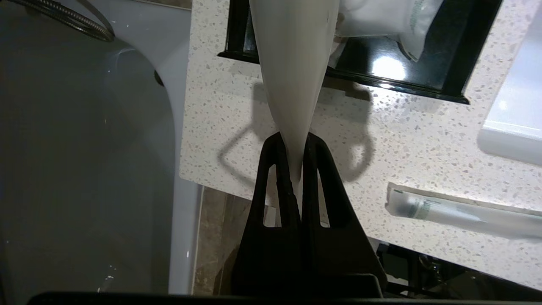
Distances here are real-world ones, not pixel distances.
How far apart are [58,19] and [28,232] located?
801mm

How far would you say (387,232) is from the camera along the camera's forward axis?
320 millimetres

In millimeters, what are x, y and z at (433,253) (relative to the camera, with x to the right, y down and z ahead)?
(184, 110, 313)

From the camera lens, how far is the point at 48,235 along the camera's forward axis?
1.002 meters

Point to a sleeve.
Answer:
(291, 63)

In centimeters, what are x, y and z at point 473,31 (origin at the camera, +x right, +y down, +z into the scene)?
(15.7, -9.7, 21.4)

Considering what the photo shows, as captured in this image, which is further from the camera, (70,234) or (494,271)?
(70,234)

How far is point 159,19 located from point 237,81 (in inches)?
14.13

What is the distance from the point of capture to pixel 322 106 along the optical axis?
295 millimetres

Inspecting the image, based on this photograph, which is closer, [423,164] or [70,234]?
[423,164]

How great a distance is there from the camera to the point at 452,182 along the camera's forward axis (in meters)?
0.284

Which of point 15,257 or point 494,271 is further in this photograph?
point 15,257

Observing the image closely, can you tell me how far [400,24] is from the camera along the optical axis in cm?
21.3

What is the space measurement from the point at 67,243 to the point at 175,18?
3.117 feet

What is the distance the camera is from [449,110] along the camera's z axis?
0.265 metres

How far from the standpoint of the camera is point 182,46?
1.820 feet

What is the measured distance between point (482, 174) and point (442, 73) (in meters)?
0.112

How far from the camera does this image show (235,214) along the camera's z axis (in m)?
0.789
